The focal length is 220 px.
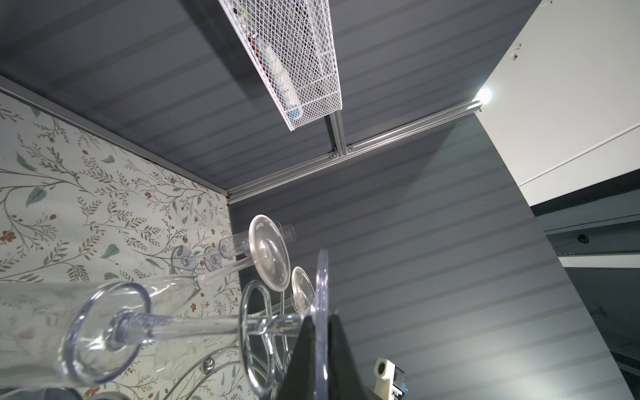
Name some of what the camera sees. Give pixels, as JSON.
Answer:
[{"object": "clear foot disc", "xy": [322, 283]}]

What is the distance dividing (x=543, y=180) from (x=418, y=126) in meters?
1.964

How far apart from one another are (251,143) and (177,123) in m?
0.188

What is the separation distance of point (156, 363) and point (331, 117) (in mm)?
613

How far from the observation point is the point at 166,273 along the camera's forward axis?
474 mm

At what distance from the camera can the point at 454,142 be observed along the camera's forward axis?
772mm

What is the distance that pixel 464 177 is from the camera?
2.422 ft

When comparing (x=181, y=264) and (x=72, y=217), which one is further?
(x=181, y=264)

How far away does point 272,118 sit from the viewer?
1.892 ft

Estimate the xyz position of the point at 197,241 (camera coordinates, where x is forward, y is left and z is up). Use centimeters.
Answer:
(59.6, 32.7, -10.2)

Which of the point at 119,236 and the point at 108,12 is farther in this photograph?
the point at 119,236

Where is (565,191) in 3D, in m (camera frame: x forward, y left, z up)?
(1.792, -1.967, 0.070)

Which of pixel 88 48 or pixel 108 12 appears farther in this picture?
pixel 88 48

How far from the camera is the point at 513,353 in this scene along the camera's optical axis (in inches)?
23.94

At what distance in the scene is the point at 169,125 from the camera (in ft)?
1.655

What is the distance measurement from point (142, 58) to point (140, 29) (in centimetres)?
4.7

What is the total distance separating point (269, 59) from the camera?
32.8 centimetres

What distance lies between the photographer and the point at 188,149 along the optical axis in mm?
595
